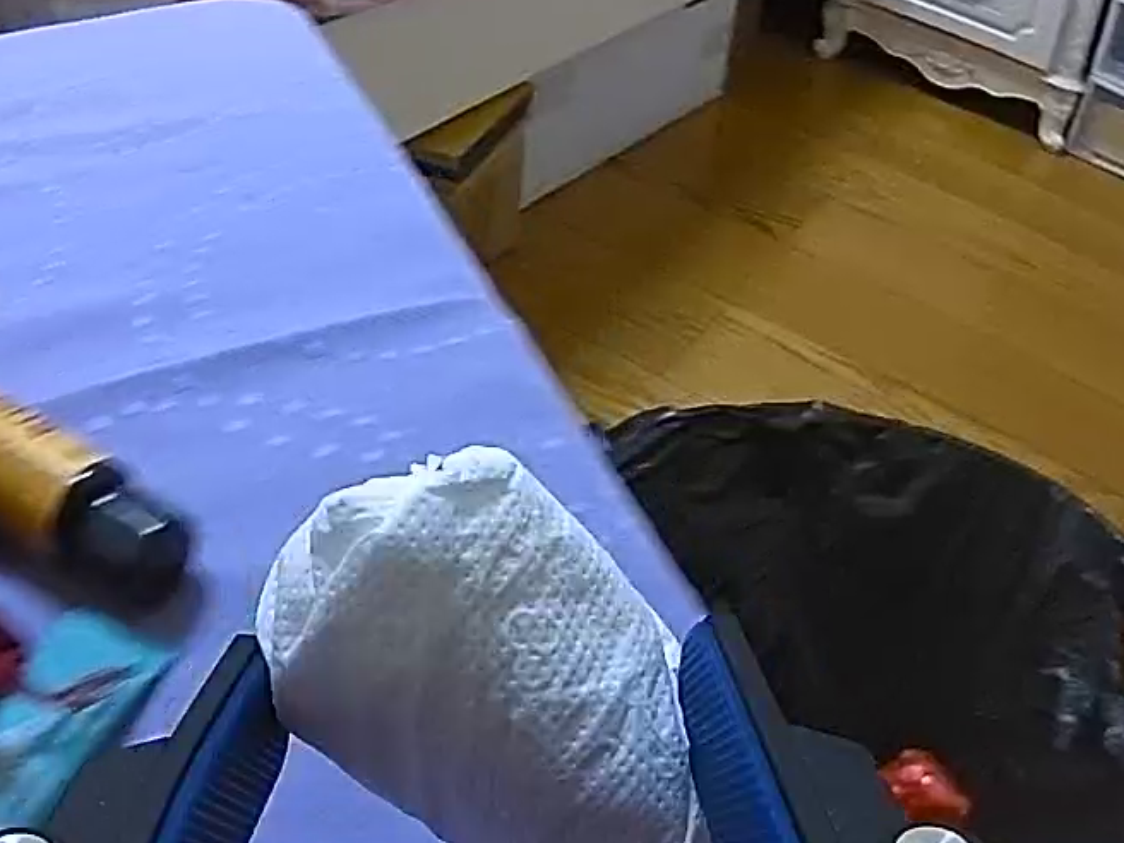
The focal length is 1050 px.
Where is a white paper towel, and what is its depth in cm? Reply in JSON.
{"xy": [451, 639], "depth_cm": 10.4}
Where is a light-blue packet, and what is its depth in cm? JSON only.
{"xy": [89, 670], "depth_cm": 17.6}
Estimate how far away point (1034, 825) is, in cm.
34.8
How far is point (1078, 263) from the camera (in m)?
1.466
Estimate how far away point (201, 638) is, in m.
0.186
